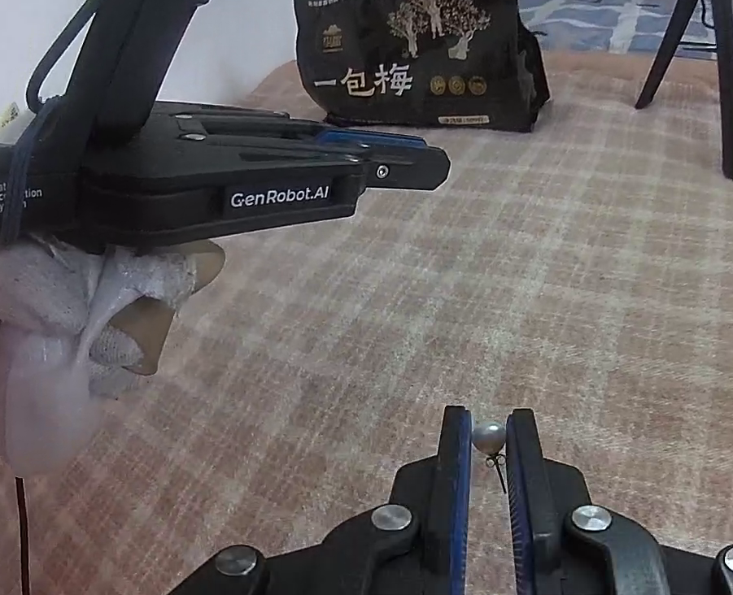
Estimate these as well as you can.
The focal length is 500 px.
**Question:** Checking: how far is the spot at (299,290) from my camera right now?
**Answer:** The depth is 31.1 centimetres.

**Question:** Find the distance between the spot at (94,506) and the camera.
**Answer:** The camera is 23.7 centimetres from the spot at (94,506).

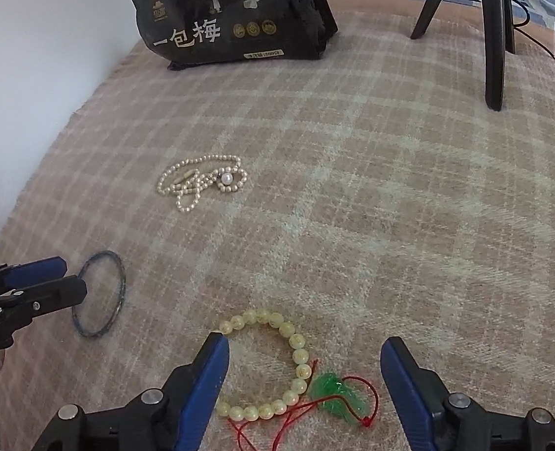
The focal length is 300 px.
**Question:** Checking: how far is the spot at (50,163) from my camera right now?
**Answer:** The depth is 36.1 centimetres.

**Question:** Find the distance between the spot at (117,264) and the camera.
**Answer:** The camera is 20.8 centimetres from the spot at (117,264).

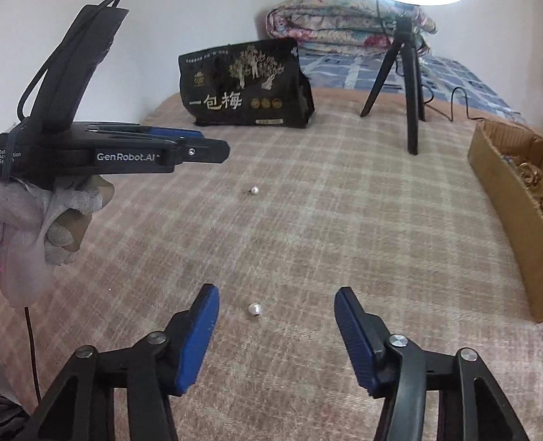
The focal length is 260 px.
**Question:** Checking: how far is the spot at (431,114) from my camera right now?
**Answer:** The depth is 38.7 centimetres.

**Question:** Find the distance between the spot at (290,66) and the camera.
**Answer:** The camera is 32.7 centimetres from the spot at (290,66).

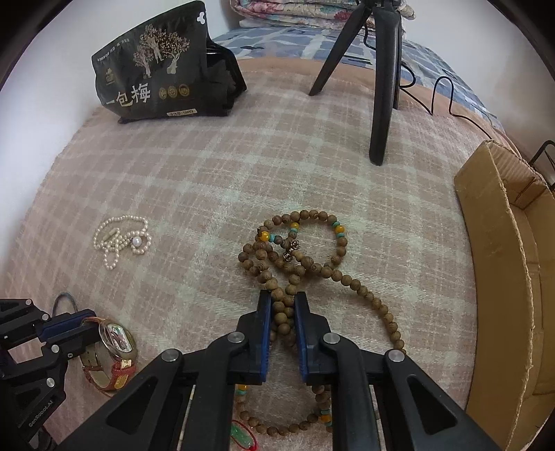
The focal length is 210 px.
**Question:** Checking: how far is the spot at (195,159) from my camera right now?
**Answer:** The depth is 17.9 centimetres.

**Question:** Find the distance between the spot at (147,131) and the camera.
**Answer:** The camera is 21.3 centimetres from the spot at (147,131).

